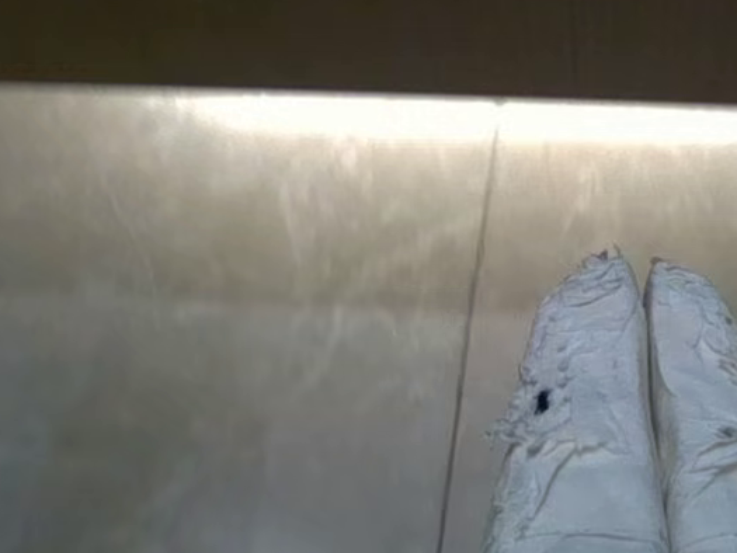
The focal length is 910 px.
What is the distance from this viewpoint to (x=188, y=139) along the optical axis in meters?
0.963

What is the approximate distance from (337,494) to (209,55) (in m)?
0.345

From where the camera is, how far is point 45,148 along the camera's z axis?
1000 mm

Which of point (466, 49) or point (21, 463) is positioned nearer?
point (466, 49)

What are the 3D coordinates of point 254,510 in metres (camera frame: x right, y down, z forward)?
(-0.089, 0.190, 0.761)

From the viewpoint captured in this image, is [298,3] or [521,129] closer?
[298,3]

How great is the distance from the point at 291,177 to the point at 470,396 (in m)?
0.290

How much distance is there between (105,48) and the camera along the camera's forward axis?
2.245ft

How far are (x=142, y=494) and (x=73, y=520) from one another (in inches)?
2.27

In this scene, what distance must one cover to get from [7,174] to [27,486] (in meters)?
0.329

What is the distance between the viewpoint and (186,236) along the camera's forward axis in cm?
90.8

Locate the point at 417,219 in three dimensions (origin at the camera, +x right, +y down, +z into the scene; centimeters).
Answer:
(4.8, -5.1, 85.7)

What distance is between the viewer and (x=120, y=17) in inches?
25.73

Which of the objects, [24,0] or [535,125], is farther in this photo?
[535,125]

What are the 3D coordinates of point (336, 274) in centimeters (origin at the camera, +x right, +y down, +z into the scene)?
(-2.6, -0.1, 85.0)

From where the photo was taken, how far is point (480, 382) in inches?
30.10

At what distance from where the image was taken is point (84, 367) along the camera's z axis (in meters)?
0.866

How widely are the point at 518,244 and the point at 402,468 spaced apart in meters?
0.226

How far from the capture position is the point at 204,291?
0.875 meters

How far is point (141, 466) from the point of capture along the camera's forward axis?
805mm

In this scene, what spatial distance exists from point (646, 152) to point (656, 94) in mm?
236
